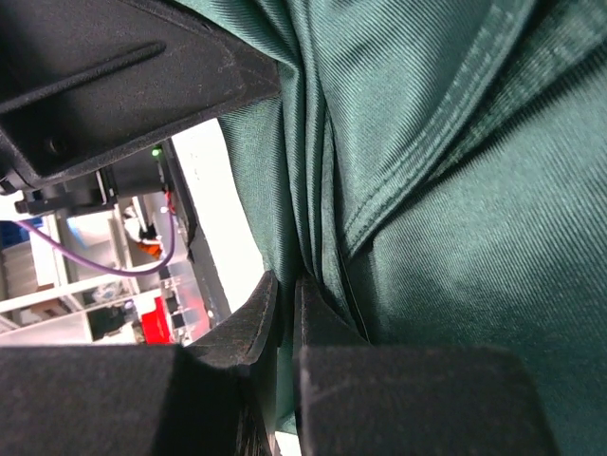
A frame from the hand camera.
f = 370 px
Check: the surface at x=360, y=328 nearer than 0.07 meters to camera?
no

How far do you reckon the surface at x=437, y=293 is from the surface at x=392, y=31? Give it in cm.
around 5.8 centimeters

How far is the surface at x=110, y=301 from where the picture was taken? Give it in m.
around 2.181 meters

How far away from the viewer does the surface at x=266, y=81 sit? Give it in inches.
around 4.5 inches

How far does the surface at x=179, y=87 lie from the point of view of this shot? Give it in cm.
around 11.1 centimeters

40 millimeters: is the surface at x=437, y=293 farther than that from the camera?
yes

